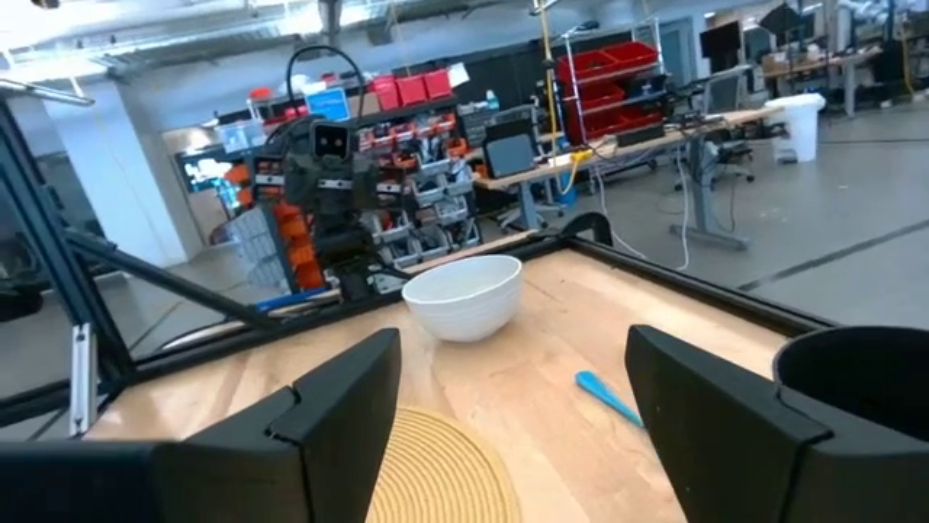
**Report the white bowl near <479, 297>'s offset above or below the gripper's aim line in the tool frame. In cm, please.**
Go 15.5 centimeters down.

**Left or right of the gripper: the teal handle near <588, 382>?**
Pretty sure it's right.

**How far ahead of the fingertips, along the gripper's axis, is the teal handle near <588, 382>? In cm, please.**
26.2 centimeters in the pointing direction.

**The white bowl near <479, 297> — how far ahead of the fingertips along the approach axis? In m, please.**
Around 0.367 meters to go.

